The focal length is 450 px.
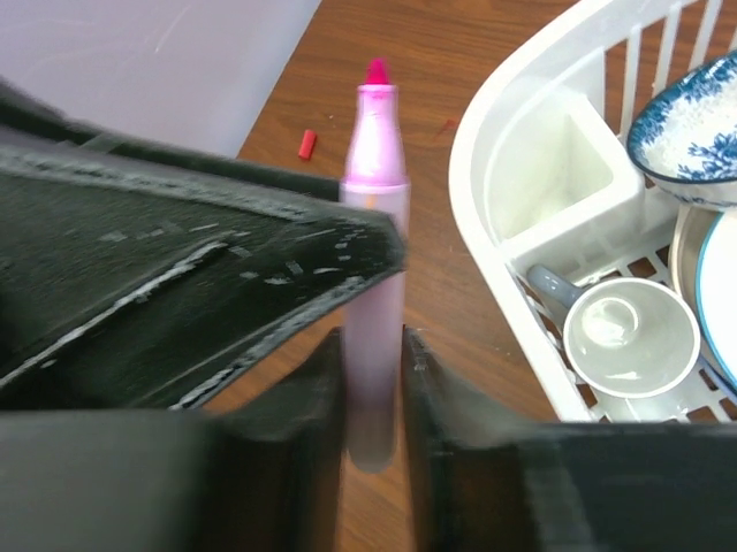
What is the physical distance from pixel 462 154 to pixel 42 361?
0.214 meters

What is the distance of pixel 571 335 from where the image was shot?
26.7 cm

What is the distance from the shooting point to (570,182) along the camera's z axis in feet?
1.088

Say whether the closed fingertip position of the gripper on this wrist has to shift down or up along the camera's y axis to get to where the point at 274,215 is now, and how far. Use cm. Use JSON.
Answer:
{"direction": "up", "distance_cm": 3.0}

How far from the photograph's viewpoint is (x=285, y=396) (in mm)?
90

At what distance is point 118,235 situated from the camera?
79 mm

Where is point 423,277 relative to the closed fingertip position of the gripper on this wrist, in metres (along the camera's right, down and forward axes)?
(0.043, -0.023, 0.263)

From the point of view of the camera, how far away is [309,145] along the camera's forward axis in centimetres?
49.2

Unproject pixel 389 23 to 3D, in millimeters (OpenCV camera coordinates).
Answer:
(14, -287, 496)

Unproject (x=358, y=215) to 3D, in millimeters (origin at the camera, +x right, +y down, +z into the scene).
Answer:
(-4, -13, 90)

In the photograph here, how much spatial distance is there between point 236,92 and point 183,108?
7.1 centimetres

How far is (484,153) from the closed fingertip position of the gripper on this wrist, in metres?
0.156

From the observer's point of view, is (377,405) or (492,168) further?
(492,168)

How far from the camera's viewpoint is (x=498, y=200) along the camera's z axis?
0.915 ft

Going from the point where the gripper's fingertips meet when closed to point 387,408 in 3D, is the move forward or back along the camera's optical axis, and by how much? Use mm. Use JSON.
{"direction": "back", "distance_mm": 30}

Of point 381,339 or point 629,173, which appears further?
point 629,173

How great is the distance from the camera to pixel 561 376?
0.663ft

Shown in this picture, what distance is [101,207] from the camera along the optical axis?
0.077 meters

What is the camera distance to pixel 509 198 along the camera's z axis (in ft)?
0.945

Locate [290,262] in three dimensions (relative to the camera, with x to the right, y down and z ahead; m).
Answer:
(-0.017, -0.004, 0.088)

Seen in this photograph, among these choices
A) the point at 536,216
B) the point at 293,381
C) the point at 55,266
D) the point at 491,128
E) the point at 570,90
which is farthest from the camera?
the point at 536,216

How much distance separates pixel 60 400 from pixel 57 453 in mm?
65

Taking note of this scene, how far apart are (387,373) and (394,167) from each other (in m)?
0.052

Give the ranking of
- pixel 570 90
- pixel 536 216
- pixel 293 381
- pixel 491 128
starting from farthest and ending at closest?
pixel 536 216
pixel 570 90
pixel 491 128
pixel 293 381

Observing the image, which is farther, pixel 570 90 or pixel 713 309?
pixel 570 90

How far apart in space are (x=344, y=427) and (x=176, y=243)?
0.065 m

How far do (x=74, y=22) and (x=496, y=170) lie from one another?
0.387 m
